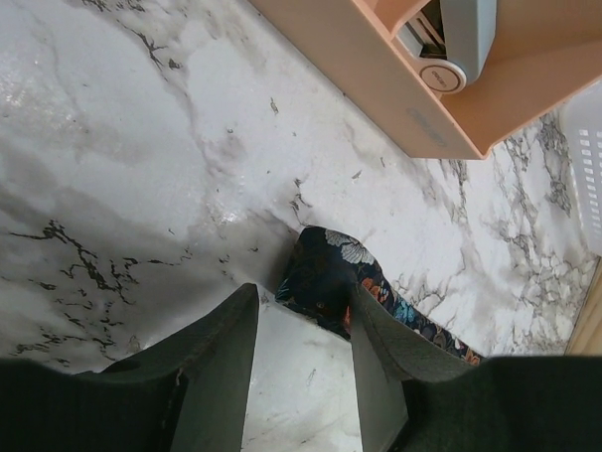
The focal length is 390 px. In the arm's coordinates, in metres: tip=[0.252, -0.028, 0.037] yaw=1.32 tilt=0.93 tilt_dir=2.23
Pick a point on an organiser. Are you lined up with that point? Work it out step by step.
Organiser: at (554, 47)
Where the gripper would land if it went straight down: (292, 288)
Gap right in the image ≈ 0.120 m
Gap up in the image ≈ 0.102 m
Image right, in the arm's axes = (cos(yaw), sin(yaw)) = (cos(1.32), sin(1.32)) = (0.248, 0.969)
Image up, in the arm's axes = (-sin(yaw), cos(yaw)) = (-0.969, 0.248)
Move = gap right * image right + gap up * image up = 0.120 * (0.248, 0.969) + 0.102 * (-0.969, 0.248) = (-0.069, 0.142) m
New position = tip + move = (0.252, -0.028) + (-0.069, 0.142) = (0.183, 0.114) m
Distance to move = sqrt((-0.069)^2 + 0.142^2) = 0.158 m
Lined up (within 0.02 m)? 0.158 >= 0.02, so no
